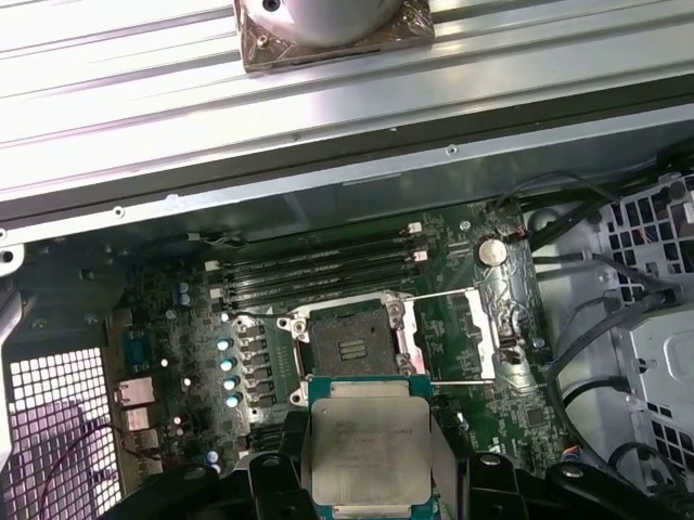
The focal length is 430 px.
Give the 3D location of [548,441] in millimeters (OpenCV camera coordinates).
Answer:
(147, 128, 308)

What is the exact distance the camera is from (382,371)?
1.019ft

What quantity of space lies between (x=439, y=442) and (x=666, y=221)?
22.4 cm

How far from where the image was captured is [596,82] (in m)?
0.340

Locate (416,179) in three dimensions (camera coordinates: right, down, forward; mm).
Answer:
(39, -46, 230)

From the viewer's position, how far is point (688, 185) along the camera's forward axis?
0.242 m

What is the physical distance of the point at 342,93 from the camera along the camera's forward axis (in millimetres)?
352

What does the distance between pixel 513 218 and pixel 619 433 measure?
0.181 meters

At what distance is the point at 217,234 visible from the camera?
0.985 feet

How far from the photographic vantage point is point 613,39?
342 mm

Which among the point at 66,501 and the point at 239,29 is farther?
the point at 239,29

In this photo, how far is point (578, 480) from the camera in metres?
0.104

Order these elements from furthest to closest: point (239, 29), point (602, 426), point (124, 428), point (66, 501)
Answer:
point (239, 29)
point (602, 426)
point (124, 428)
point (66, 501)

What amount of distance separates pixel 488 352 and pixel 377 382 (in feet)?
0.438

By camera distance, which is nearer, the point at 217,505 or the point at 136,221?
the point at 217,505

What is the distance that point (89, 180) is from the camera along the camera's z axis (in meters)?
0.345

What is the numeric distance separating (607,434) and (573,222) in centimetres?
16.2
